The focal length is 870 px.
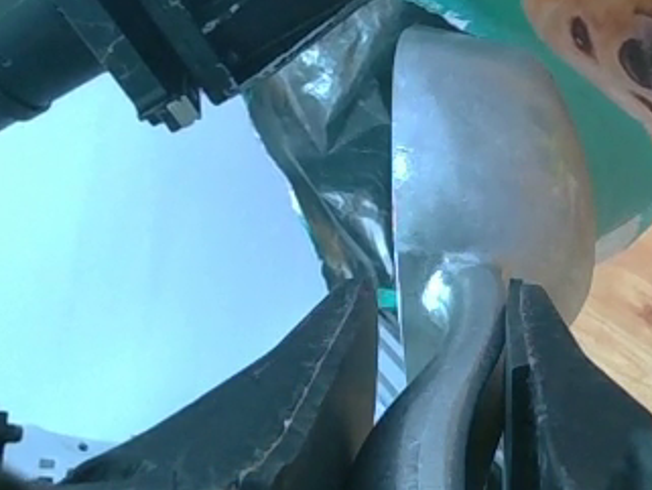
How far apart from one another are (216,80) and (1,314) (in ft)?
2.034

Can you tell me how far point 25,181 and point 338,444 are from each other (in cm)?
75.2

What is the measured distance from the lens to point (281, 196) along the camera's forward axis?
2.878ft

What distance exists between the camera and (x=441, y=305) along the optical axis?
144 mm

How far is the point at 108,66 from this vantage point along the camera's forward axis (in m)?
0.261

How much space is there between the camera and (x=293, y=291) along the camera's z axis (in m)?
0.913

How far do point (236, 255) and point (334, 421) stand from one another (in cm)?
78.4

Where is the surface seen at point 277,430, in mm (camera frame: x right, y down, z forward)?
(-4, 18, 87)

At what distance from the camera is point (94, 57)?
10.72 inches

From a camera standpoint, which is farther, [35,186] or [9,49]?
[35,186]

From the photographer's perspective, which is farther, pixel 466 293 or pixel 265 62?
pixel 265 62

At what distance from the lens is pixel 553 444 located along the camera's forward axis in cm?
7.6

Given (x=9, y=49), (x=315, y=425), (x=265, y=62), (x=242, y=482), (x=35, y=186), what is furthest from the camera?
(x=35, y=186)

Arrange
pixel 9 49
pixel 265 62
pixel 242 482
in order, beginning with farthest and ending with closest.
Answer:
pixel 265 62 → pixel 9 49 → pixel 242 482

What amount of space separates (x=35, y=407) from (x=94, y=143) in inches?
10.07

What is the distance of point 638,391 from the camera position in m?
0.517

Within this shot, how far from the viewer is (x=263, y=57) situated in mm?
285

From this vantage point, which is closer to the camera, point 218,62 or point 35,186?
point 218,62

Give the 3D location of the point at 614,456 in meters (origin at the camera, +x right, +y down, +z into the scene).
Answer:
(0.025, 0.018, 0.072)

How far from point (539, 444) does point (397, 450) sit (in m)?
0.024

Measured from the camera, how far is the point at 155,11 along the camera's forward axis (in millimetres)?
262

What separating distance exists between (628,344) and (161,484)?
506 mm

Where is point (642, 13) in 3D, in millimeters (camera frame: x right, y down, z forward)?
(120, -88, 313)
